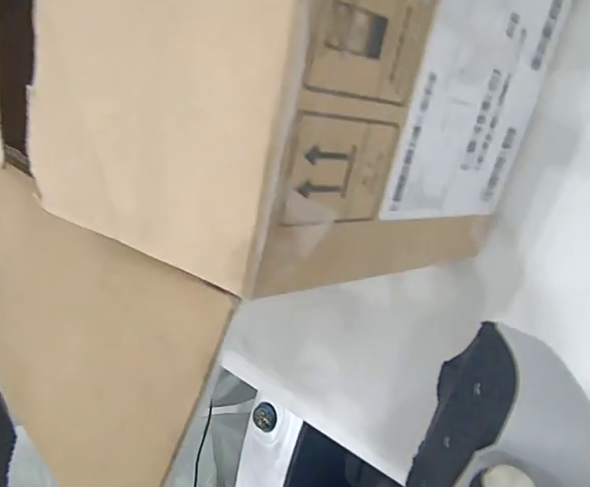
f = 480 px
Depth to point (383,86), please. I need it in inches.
About 6 inches

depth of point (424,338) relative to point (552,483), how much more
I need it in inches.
About 8 inches

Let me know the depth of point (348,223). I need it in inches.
About 7 inches

